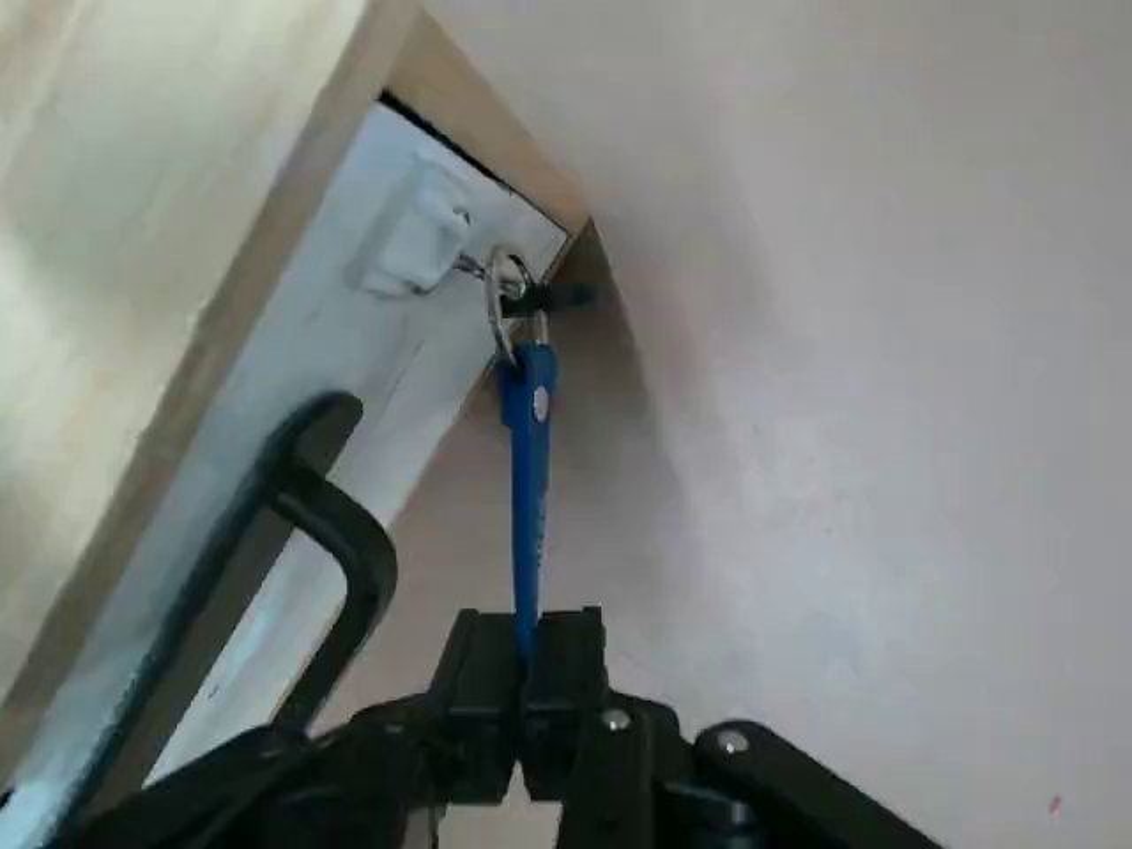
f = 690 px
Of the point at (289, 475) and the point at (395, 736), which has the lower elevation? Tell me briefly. It's the point at (289, 475).
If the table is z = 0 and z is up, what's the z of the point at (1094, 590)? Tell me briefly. It's 0.000 m up.
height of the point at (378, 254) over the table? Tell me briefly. It's 0.173 m up.
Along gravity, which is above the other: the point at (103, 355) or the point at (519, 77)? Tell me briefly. The point at (103, 355) is higher.
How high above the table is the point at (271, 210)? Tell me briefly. It's 0.205 m up.
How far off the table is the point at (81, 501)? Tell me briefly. It's 0.207 m up.
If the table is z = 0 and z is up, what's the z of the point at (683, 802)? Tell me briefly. It's 0.204 m up.
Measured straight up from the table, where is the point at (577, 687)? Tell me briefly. It's 0.183 m up.
